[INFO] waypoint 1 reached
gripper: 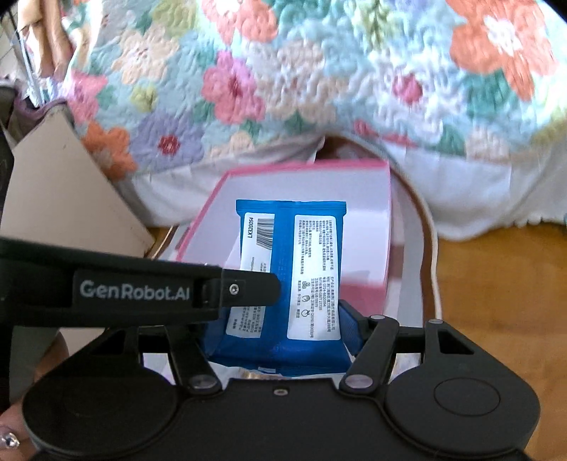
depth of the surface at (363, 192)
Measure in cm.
It's 39.7 cm away.

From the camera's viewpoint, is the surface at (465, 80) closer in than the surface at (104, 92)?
yes

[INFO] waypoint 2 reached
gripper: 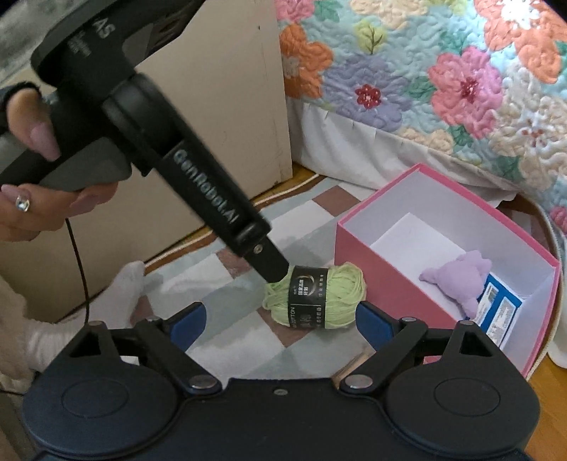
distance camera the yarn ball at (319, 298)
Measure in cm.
Roughly 28.1 cm from the viewpoint.

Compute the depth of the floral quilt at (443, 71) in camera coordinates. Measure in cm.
The camera is 29.8 cm from the floral quilt at (443, 71).

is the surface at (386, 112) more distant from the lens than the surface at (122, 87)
yes

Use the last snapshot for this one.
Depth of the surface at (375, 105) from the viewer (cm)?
Depth: 39.4 cm.

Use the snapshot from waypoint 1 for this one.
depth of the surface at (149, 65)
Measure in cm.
37.3 cm or so.

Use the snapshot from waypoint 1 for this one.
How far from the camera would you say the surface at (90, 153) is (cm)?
It's 44.2 cm away.

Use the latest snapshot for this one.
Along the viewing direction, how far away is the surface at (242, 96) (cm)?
I'd say 35.9 cm.

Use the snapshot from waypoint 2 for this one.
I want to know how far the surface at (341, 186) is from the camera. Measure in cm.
Its depth is about 50.1 cm.

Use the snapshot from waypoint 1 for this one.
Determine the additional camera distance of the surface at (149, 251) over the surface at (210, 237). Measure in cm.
13.4 cm farther.

